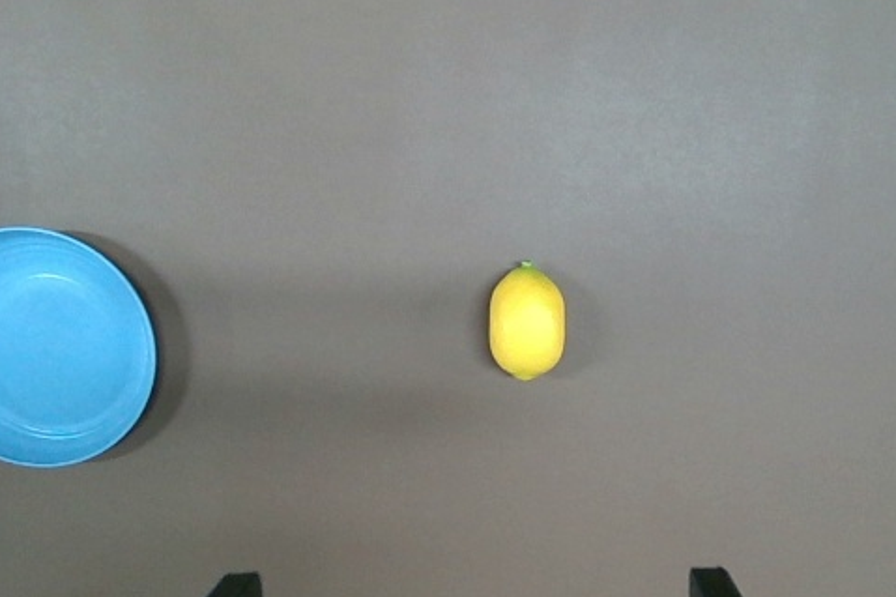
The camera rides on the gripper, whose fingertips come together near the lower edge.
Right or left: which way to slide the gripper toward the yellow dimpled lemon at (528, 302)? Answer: right
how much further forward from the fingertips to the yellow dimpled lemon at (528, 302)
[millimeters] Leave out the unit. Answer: 390
